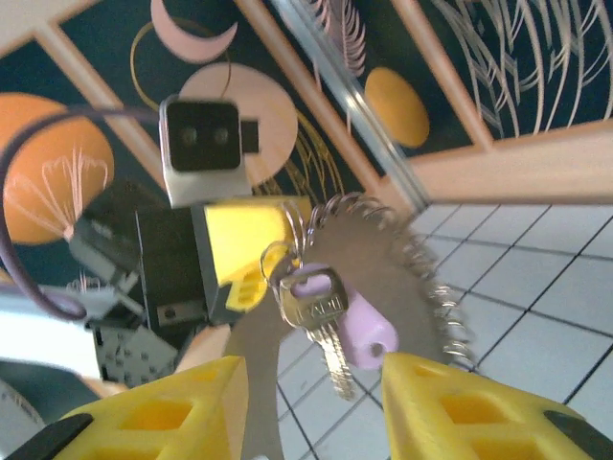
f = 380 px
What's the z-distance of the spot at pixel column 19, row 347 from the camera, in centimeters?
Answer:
About 30.7 cm.
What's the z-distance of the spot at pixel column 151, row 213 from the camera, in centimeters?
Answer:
About 20.1 cm.
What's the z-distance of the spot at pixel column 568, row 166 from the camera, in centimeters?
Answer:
About 54.1 cm.
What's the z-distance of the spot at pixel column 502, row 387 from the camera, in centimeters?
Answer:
About 7.0 cm.
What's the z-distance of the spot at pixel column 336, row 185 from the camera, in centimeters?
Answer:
About 85.8 cm.
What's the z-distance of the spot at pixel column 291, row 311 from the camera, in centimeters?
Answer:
About 12.9 cm.
